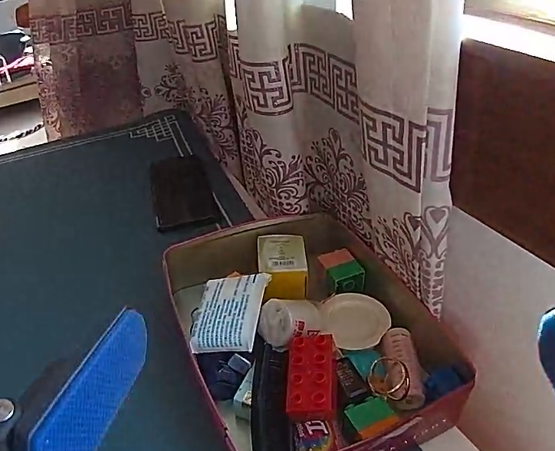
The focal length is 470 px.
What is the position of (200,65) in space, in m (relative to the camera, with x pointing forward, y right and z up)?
(0.580, -0.103, 0.203)

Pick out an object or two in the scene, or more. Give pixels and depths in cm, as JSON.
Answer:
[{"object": "black phone", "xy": [182, 194], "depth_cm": 60.5}, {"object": "black comb", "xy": [270, 409], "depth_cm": 31.8}, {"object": "white printed packet", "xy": [228, 313], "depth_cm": 36.8}, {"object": "dark green desk mat", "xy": [44, 263], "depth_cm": 51.1}, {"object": "yellow carton", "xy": [284, 259], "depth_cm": 43.6}, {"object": "red brick", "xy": [310, 374], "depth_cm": 32.1}]

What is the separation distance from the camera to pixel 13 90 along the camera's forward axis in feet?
9.973

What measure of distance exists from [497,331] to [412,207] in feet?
0.375

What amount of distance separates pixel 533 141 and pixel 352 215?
0.231m

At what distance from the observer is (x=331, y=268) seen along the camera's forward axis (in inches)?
17.53

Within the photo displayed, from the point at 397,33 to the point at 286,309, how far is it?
220 mm

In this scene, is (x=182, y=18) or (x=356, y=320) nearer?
(x=356, y=320)

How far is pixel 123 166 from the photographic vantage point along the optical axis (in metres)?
0.691

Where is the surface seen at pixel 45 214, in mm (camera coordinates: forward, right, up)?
(592, -319, 8)

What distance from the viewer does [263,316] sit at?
37.5 cm

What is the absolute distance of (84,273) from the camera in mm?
497

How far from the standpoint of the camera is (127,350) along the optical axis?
0.104 metres

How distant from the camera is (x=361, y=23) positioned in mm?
274

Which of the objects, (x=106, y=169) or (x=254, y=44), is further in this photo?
(x=106, y=169)

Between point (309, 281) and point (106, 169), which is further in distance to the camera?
point (106, 169)

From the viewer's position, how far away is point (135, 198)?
615 millimetres

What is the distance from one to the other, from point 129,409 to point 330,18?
0.362 metres
